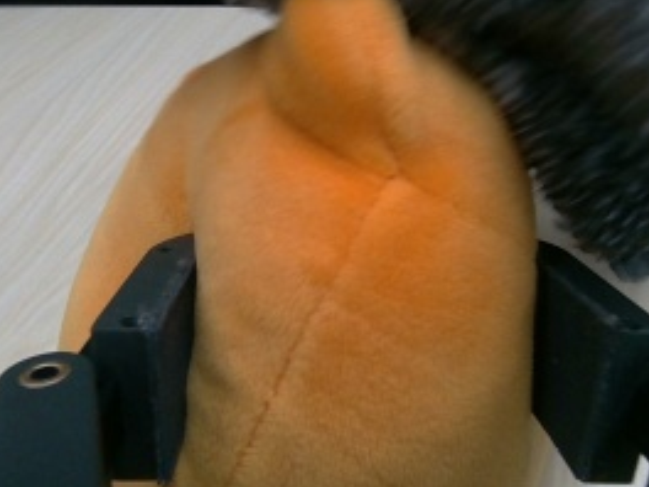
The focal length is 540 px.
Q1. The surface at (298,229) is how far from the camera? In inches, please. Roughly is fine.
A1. 3 inches.

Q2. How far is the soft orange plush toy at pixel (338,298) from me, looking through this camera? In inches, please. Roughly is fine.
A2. 3 inches.

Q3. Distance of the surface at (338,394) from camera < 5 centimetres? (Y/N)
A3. N.

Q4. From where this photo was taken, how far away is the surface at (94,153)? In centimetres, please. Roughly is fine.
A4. 30 centimetres.

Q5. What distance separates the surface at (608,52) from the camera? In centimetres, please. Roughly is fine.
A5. 9 centimetres.

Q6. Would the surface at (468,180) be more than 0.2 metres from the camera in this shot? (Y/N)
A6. N.

